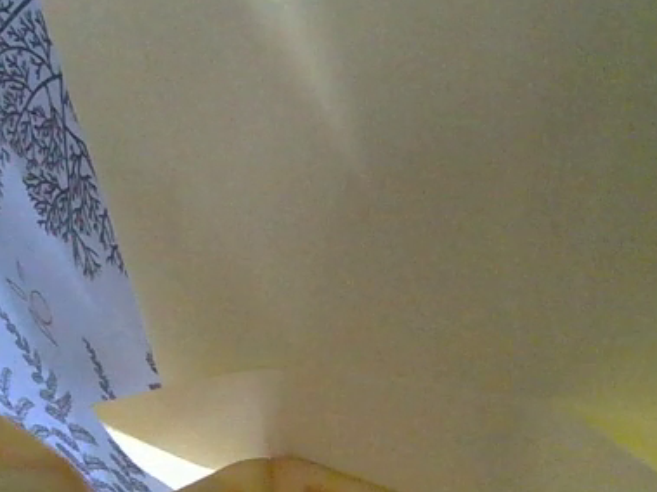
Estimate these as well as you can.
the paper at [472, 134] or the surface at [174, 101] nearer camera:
the paper at [472, 134]
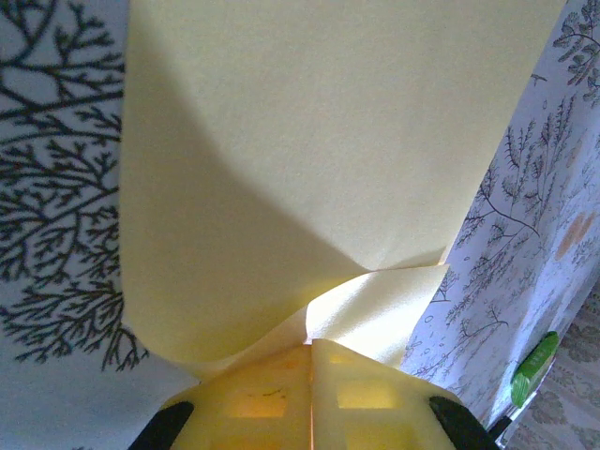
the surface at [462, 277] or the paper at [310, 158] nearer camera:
the paper at [310, 158]
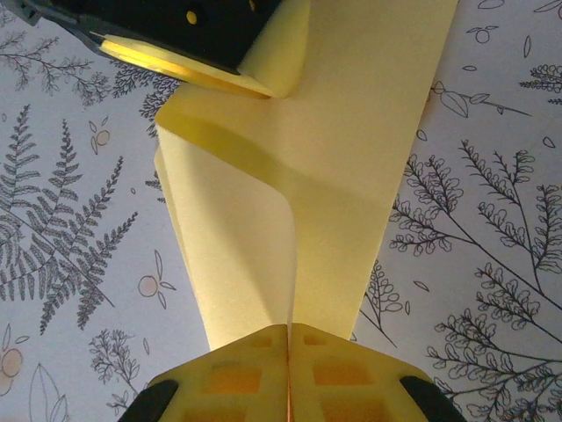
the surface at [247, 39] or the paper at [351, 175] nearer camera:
the surface at [247, 39]
